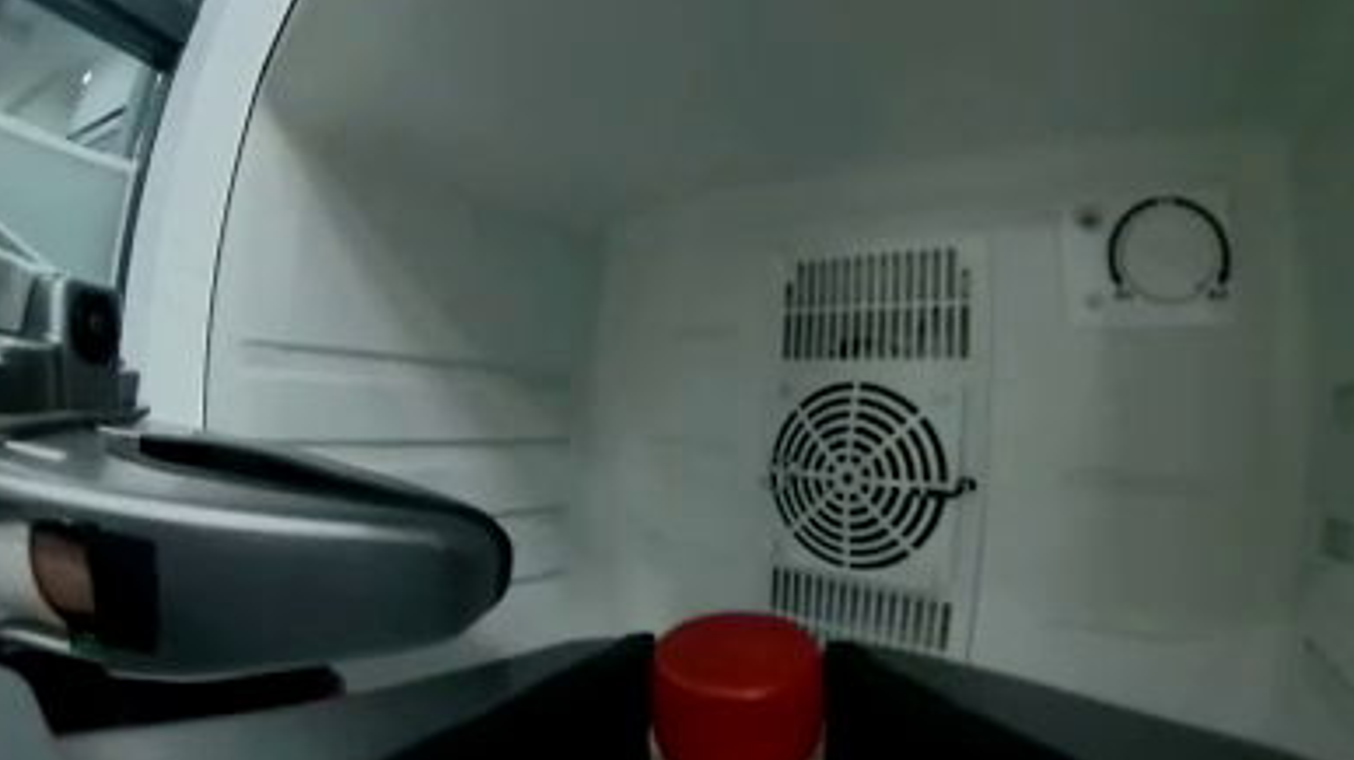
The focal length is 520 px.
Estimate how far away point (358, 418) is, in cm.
20.8
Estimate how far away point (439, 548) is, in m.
0.090
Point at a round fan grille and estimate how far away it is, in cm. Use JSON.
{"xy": [869, 467], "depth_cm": 21.5}
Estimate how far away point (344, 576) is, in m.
0.076
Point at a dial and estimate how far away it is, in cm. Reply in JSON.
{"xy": [1166, 250], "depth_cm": 16.3}
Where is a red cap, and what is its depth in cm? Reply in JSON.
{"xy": [732, 691], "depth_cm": 8.1}
